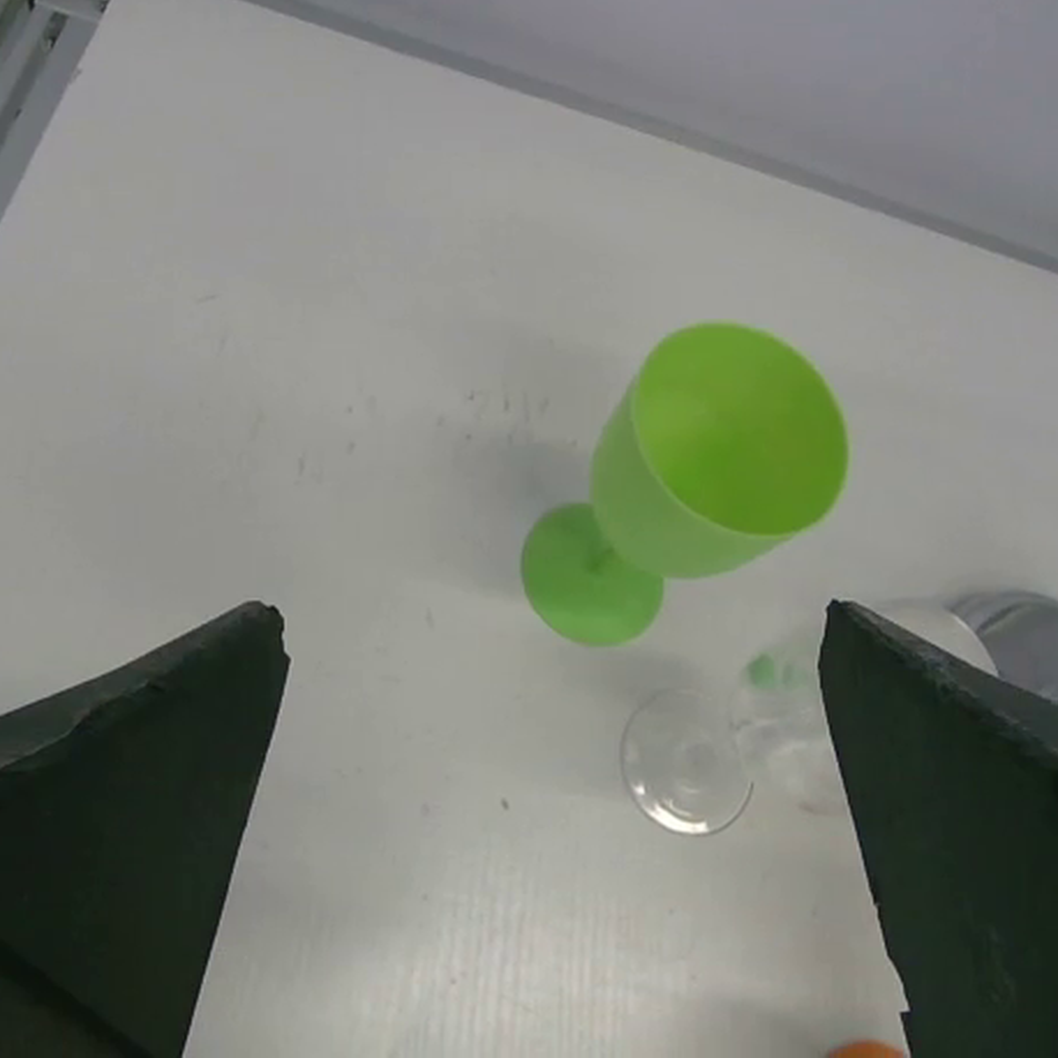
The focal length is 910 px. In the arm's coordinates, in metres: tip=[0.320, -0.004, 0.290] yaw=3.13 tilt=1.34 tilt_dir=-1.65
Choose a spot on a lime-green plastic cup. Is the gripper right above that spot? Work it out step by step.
Lime-green plastic cup: pixel (724, 451)
Going straight down, the gripper lands at: (366, 817)
Error right in the picture ≈ 0.119 m
Error up in the picture ≈ 0.137 m
Picture right, in the arm's axes = (cos(yaw), sin(yaw)) = (cos(3.13), sin(3.13)) = (-1.000, 0.012)
Picture up, in the arm's axes = (-sin(yaw), cos(yaw)) = (-0.012, -1.000)
Move = error right × picture right + error up × picture up = 0.119 × (-1.000, 0.012) + 0.137 × (-0.012, -1.000) = (-0.121, -0.136) m
Goal = tip + move = (0.320, -0.004) + (-0.121, -0.136) = (0.199, -0.140) m
Length of the move = √((-0.121)² + (-0.136)²) = 0.182 m
Lined up (within 0.02 m)? 0.182 ≥ 0.02, so no
